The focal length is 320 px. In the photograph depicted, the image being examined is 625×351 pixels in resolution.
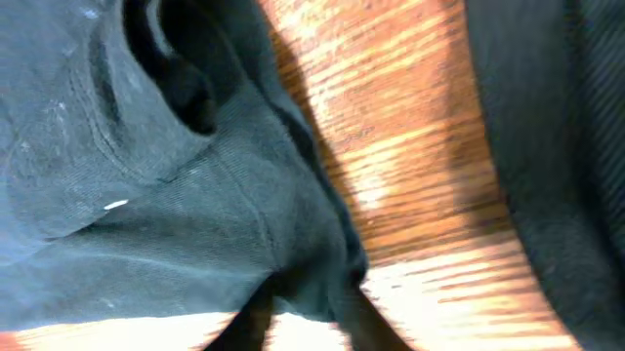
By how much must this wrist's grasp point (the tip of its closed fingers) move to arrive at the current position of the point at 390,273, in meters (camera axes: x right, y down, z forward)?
(0.025, -0.004, 0.002)

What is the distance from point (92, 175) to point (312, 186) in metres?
0.065

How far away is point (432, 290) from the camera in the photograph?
0.313ft

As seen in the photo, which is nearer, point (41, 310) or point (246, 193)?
point (246, 193)

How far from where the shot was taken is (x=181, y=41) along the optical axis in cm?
7.3

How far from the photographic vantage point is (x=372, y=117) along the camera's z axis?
0.075m

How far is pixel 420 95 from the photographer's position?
0.225 ft

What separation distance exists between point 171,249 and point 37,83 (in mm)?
64

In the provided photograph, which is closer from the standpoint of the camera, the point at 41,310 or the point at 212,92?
the point at 212,92

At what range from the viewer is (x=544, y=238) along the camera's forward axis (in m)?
0.061

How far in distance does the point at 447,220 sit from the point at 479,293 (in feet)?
0.090

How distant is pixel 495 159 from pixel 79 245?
14.0cm

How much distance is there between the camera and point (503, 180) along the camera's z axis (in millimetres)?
61

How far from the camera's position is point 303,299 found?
0.311 feet

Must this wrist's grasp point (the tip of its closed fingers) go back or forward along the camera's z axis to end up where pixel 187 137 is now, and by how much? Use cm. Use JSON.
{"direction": "back", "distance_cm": 1.9}

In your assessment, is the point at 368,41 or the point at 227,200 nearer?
the point at 368,41

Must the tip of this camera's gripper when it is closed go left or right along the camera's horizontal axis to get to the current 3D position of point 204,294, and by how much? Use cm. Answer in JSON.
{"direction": "left", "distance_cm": 3.9}

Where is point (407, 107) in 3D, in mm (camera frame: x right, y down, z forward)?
(22, -15, 71)

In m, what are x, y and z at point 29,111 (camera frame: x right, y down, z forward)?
(-0.088, -0.020, 0.098)

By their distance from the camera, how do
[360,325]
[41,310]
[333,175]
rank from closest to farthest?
[360,325]
[333,175]
[41,310]

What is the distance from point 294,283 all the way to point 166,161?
50 millimetres

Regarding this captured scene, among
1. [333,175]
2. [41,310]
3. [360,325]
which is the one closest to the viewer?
[360,325]

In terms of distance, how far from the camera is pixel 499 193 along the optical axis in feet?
0.244

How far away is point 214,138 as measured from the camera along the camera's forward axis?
79mm

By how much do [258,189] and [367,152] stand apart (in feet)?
0.102

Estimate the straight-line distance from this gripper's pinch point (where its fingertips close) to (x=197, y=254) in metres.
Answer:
0.038

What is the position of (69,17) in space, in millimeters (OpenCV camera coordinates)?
(-64, -42, 83)
